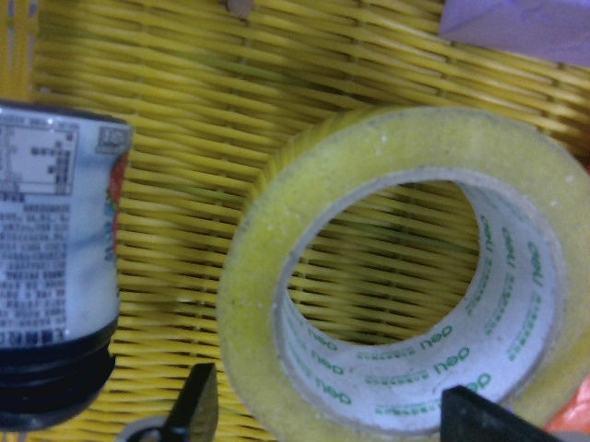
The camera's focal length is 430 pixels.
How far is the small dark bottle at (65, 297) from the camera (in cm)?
12.3
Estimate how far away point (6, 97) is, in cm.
13.9
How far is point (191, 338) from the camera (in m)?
0.18
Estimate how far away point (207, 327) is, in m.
0.17
